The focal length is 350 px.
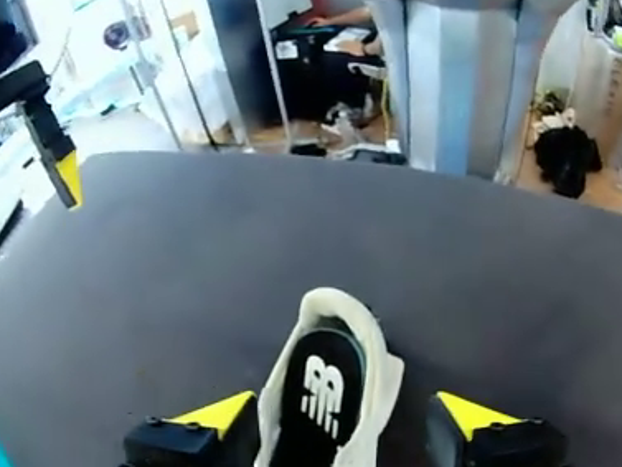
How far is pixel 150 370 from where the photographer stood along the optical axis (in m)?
0.348

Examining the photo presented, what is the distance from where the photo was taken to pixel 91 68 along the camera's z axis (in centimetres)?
307.5

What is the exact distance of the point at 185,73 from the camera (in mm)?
1666

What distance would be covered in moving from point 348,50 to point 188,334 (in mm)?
1790

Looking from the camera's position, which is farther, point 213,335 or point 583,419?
point 213,335

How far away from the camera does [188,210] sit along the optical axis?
532mm

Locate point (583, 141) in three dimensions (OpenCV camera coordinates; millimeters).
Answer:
(1379, -521, 1356)

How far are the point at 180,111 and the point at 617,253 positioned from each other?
210.6cm

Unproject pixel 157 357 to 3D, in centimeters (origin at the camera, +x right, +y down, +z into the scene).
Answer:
(-18.1, 13.8, 35.8)

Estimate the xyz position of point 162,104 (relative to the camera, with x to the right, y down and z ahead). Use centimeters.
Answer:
(-68.4, -59.3, 142.0)

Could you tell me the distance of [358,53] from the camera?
1713 millimetres

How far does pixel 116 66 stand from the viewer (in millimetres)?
3043

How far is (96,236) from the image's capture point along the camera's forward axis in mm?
551

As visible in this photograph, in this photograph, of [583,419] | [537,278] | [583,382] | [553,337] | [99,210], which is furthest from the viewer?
[99,210]

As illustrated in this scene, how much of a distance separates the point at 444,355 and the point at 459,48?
56.2 centimetres

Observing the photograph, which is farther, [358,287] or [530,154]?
[530,154]

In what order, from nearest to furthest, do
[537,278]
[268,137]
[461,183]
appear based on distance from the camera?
[537,278] < [461,183] < [268,137]

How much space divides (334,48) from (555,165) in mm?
1327

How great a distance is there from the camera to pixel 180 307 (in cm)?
40.1

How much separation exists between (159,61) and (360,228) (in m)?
2.698

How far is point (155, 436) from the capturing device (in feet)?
0.235

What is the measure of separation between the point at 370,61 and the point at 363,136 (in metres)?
0.450

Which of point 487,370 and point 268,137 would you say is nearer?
point 487,370
